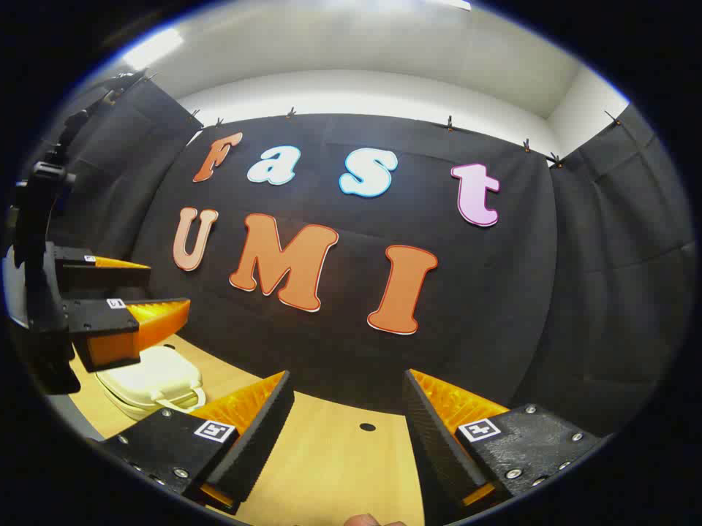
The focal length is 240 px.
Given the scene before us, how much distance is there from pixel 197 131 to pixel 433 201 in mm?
1699

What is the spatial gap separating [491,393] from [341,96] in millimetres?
1632

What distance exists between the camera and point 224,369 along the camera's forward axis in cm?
74.1

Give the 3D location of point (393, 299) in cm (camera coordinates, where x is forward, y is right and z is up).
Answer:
(68.5, 12.8, -12.5)

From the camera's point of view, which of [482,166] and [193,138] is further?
[193,138]

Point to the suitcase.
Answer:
(152,381)

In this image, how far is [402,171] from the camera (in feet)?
2.478

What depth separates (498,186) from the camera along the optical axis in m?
0.677

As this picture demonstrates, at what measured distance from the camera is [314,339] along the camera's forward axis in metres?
0.713

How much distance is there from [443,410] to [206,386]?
2.686 feet

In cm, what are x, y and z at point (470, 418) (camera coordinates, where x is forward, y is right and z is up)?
(7.1, 5.4, -7.8)

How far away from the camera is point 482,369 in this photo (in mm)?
597

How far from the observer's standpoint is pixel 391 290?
0.690 metres

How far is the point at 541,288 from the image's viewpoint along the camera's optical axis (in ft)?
1.912

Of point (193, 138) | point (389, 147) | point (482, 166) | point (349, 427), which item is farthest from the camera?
point (193, 138)

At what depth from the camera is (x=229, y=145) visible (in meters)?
0.967

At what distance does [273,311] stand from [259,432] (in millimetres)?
710

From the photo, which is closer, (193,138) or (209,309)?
(209,309)
